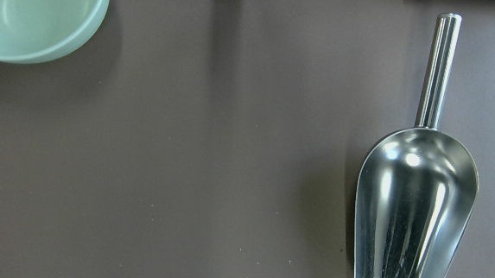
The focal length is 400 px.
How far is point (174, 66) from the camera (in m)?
0.35
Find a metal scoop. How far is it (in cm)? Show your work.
Pixel: (417, 184)
Opposite edges: (376, 144), (477, 173)
Size in pixels = sqrt((477 - 376)**2 + (173 - 144)**2) = 105 px
Real size ~ 8.3 cm
Distance from the camera = focal length * real size / size in pixels = 400 * 8.3 / 105 = 31.6 cm
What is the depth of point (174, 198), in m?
0.34
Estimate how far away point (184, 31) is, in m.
0.36
